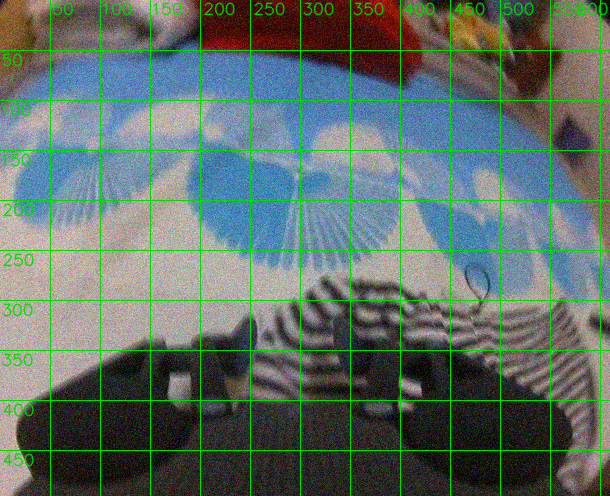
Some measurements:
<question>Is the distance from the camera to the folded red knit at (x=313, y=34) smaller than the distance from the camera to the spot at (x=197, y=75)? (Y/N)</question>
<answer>N</answer>
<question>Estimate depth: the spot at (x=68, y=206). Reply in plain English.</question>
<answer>Around 23 centimetres.</answer>
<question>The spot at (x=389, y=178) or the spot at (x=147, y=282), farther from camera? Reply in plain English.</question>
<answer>The spot at (x=389, y=178) is farther.</answer>
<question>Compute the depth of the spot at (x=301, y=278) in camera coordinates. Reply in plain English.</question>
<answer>It's roughly 25 centimetres from the lens.</answer>
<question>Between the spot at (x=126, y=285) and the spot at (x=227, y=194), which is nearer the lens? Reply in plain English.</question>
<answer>I'd say the spot at (x=126, y=285).</answer>
